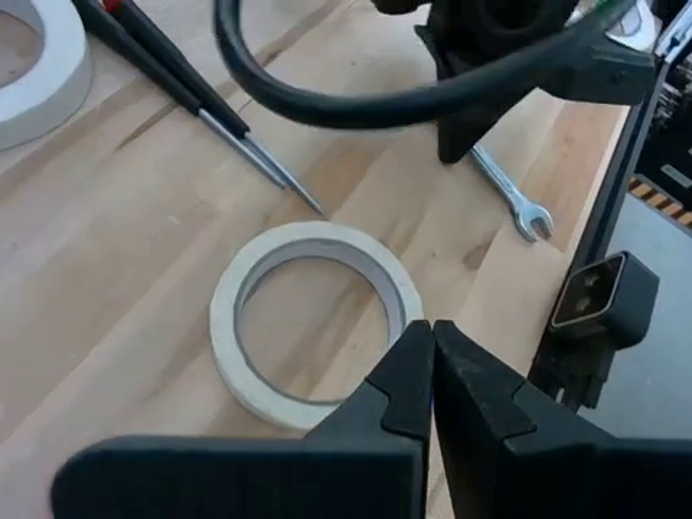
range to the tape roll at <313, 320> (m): 0.239
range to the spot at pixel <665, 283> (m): 1.359
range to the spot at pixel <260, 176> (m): 0.265
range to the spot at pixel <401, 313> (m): 0.236
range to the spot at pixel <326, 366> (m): 0.231
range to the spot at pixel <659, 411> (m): 1.173
